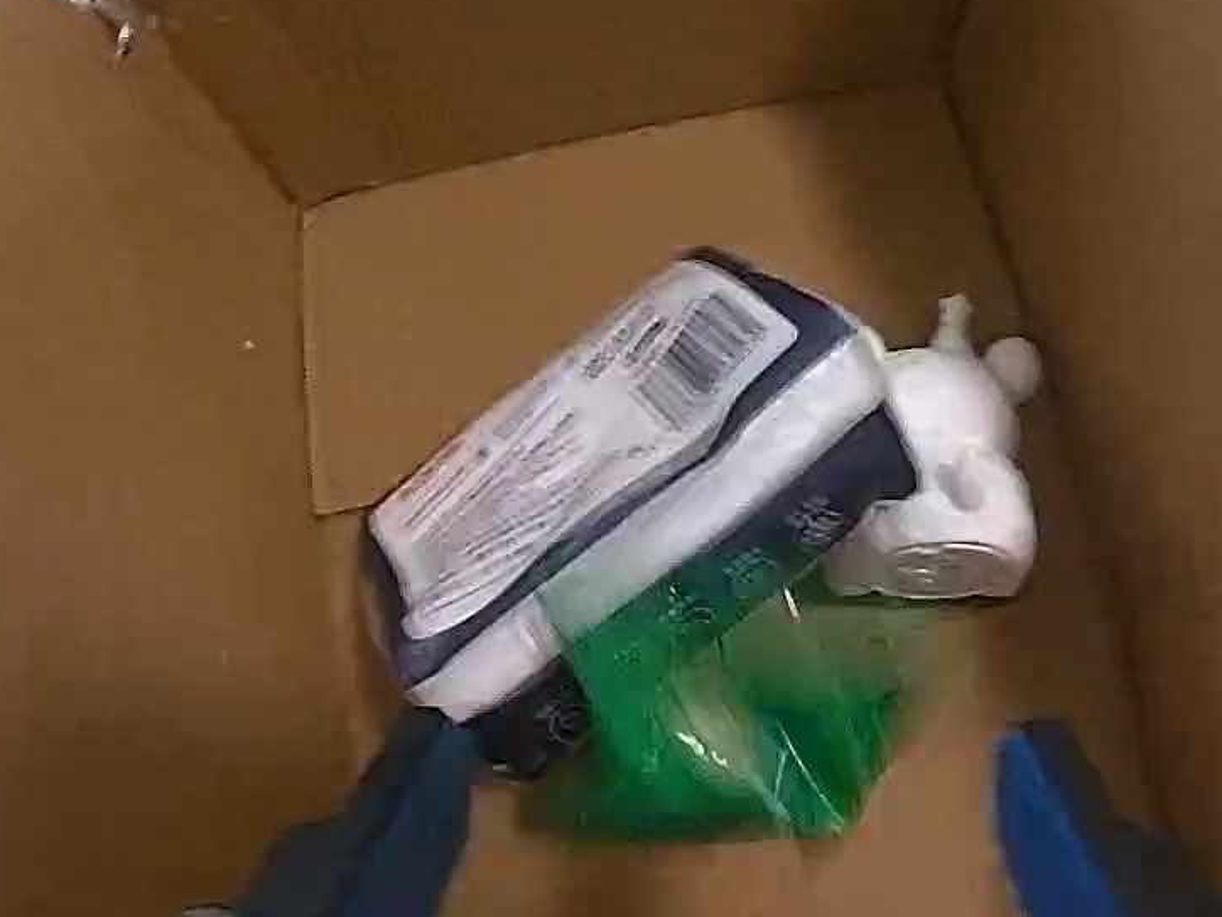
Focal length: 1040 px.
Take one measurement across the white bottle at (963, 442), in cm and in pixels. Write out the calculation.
Real size ≈ 6.3 cm
Edges: (920, 600), (989, 353)
Apparent size = √((989 - 920)² + (600 - 353)²) = 256 px
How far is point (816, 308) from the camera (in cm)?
20.6
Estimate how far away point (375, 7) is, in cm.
23.3
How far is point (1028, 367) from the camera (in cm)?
26.0
